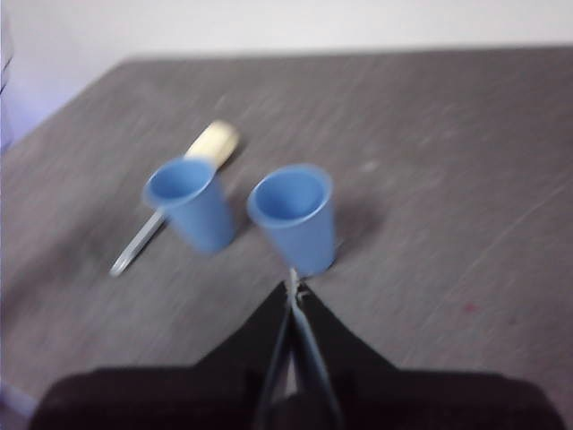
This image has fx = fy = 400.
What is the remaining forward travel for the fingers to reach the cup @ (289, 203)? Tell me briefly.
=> About 0.314 m along the axis.
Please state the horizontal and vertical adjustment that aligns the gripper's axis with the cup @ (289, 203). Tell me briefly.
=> Go 0.004 m to the left and 0.082 m down.
